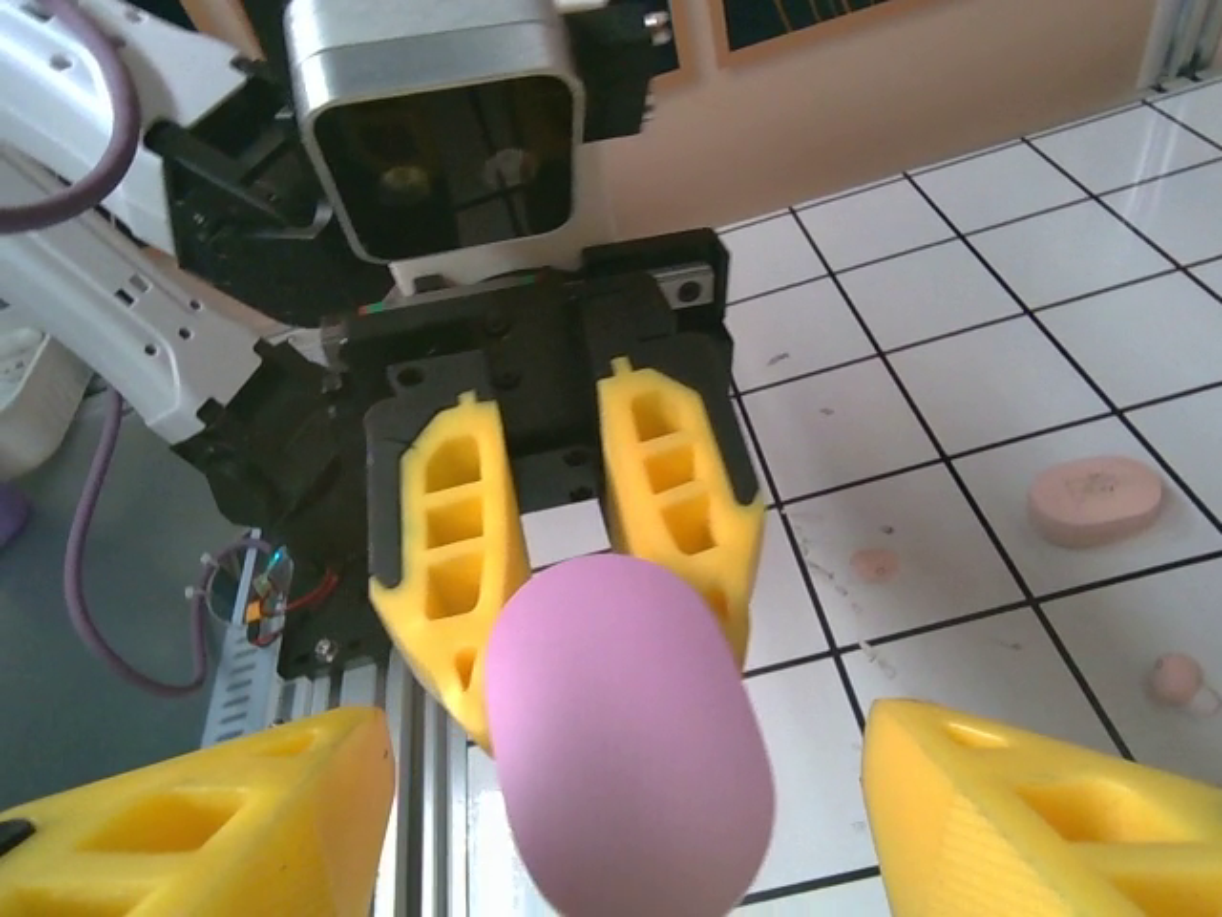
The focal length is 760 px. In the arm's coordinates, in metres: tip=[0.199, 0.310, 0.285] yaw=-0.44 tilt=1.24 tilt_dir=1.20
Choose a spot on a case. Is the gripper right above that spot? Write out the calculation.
Case: pixel (625, 736)
Where the gripper would land: (651, 794)
Offset right in the picture ≈ -0.003 m
Offset up in the picture ≈ 0.007 m
Picture right, in the arm's axes = (cos(yaw), sin(yaw)) = (cos(-0.44), sin(-0.44)) = (0.905, -0.426)
Picture up, in the arm's axes = (-sin(yaw), cos(yaw)) = (0.426, 0.905)
Move = offset right · picture right + offset up · picture up = -0.003 · (0.905, -0.426) + 0.007 · (0.426, 0.905) = (0.000, 0.008) m
Target = tip + move = (0.199, 0.310) + (0.000, 0.008) = (0.199, 0.318) m
Distance to move = √(0.000² + 0.008²) = 0.008 m
Lined up (within 0.02 m)? 0.008 < 0.02, so yes
